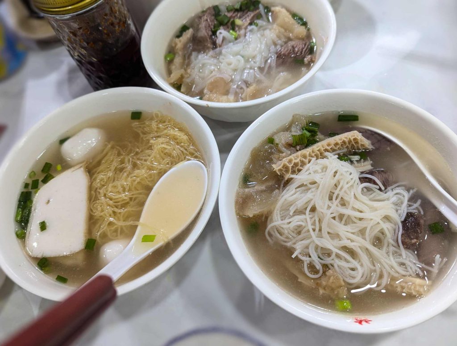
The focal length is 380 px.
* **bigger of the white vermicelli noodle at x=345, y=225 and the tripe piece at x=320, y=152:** the white vermicelli noodle
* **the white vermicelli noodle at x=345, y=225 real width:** 3.1 inches
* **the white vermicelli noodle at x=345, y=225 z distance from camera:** 10.3 inches
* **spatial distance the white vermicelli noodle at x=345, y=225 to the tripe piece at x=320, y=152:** 2.3 inches
